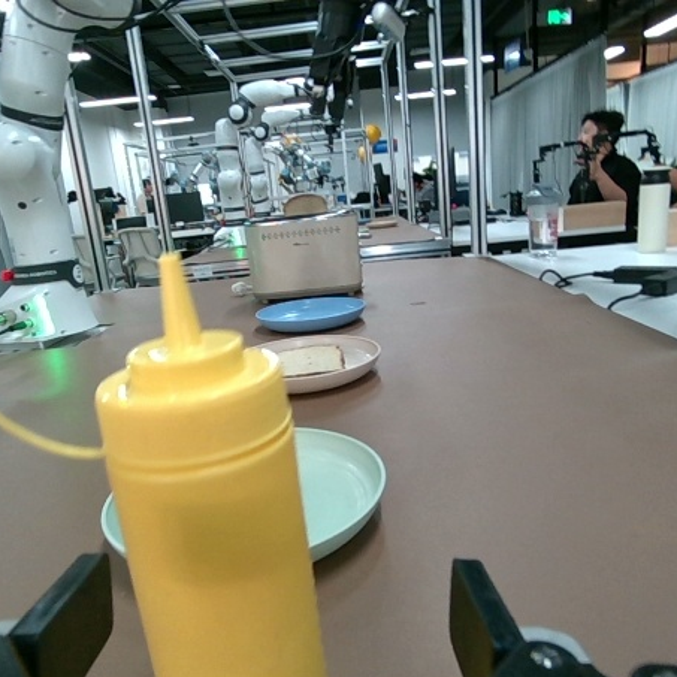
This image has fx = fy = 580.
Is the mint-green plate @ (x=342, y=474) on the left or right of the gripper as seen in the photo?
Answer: Easy: right.
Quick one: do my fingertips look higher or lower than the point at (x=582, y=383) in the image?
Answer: In the image, the fingertips appear lower than the point at (x=582, y=383).
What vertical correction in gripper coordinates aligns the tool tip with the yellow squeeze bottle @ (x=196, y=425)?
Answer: The gripper should go 4.1 cm up.
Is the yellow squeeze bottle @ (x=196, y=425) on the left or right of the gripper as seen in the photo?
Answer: Easy: left.
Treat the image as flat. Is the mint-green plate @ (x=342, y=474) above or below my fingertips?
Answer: The mint-green plate @ (x=342, y=474) appears above the fingertips in the image.
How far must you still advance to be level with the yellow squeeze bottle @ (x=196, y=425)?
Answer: Something like 0.6 cm.
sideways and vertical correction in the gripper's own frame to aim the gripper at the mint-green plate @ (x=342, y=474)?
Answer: It's 2.7 cm right and 5.9 cm down in the gripper's frame.
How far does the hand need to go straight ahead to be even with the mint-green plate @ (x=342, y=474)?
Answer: It's 27.3 cm.
